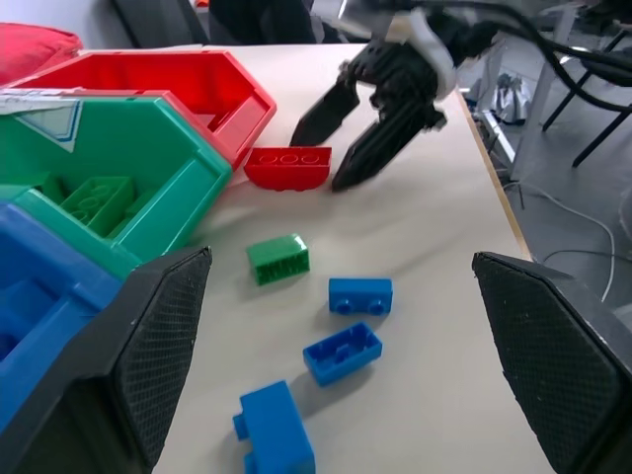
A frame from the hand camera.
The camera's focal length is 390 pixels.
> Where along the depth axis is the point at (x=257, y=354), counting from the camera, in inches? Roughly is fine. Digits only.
7
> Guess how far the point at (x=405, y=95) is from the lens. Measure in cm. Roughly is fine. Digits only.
26
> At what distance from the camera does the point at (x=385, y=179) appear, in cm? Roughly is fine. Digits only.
31
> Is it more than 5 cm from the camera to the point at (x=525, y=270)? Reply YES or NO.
YES
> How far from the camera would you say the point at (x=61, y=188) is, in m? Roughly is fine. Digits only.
0.29
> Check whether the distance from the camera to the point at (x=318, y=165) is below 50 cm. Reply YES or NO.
YES
